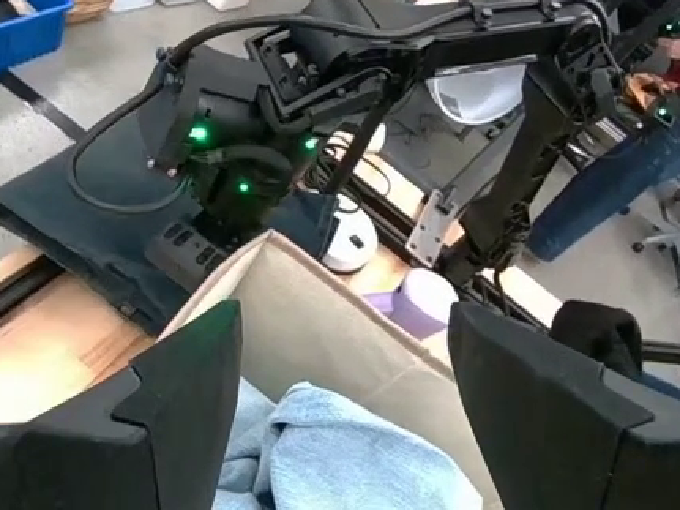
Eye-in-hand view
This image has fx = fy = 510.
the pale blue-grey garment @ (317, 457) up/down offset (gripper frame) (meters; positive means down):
0.138
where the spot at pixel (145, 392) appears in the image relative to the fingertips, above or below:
below
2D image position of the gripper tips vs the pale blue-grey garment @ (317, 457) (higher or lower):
higher
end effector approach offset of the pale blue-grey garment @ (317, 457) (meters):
0.104
